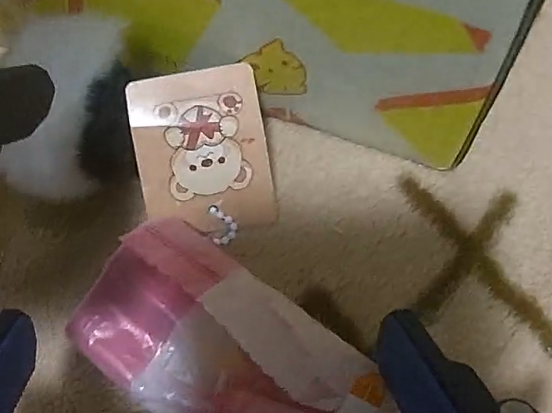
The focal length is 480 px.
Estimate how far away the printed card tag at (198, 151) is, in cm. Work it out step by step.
Real size: about 3.9 cm
Edges: (137, 162), (265, 140)
Apparent size = sqrt((265 - 137)^2 + (162 - 140)^2) = 130 px
Distance = focal length * real size / apparent size = 480 * 3.9 / 130 = 14.4 cm
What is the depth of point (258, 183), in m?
0.144
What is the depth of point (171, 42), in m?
0.154
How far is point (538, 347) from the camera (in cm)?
11.0
